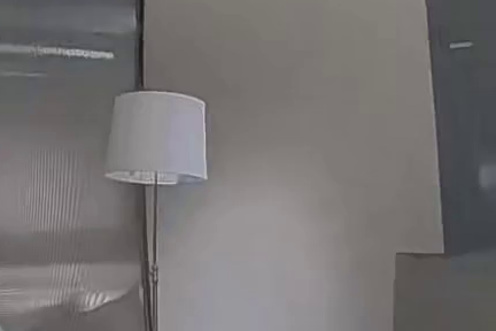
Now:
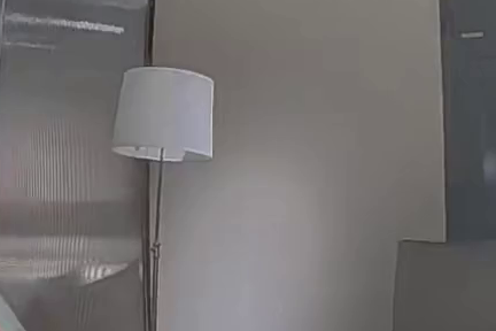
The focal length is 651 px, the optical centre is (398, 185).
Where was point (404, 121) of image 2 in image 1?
[397, 134]
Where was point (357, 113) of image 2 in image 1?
[350, 128]
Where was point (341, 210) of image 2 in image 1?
[338, 226]
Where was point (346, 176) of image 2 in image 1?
[341, 192]
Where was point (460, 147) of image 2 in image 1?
[454, 158]
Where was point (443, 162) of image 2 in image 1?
[438, 173]
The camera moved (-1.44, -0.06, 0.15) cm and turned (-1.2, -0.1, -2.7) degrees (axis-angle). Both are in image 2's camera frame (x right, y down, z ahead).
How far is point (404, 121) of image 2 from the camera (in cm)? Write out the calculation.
Same point in image 1: (397, 134)
Lens distortion: small
Corrected for the turn = (397, 134) rotated by (1.2, 0.1, 2.7) degrees = (401, 120)
Parallax in x = 401 - 404 = -3 px, too small to triangulate
Depth ~ 291.8 cm
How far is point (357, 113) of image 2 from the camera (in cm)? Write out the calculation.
Same point in image 1: (350, 128)
Lens distortion: small
Corrected for the turn = (350, 128) rotated by (1.2, 0.1, 2.7) degrees = (354, 112)
Parallax in x = 354 - 357 = -3 px, too small to triangulate
Depth ~ 291.5 cm
